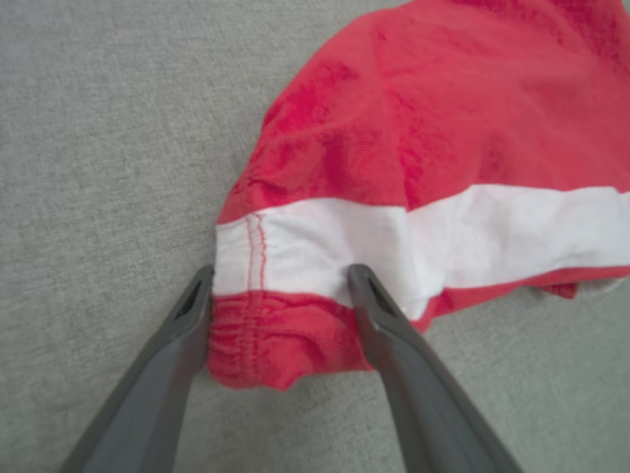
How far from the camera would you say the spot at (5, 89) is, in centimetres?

9.7 cm.

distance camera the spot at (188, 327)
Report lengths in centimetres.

7.6 cm.

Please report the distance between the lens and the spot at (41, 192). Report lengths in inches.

3.6 in.

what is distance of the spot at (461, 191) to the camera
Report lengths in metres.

0.121 m.

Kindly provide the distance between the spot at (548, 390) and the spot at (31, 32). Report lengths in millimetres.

251 mm.

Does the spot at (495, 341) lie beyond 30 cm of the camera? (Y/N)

N.

